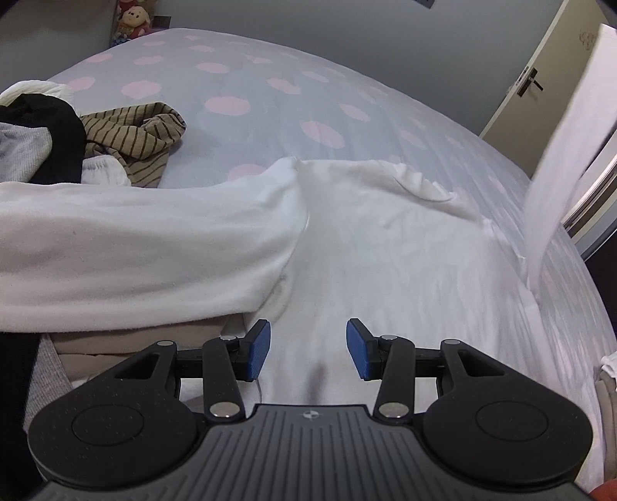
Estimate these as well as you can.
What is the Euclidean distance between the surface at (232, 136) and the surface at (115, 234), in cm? 23.2 centimeters
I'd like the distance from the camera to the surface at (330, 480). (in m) 0.041 meters
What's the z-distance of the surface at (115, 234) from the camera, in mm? 134 millimeters
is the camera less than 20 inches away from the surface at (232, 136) Yep
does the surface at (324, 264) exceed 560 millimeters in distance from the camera Nope
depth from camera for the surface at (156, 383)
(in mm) 66 millimeters
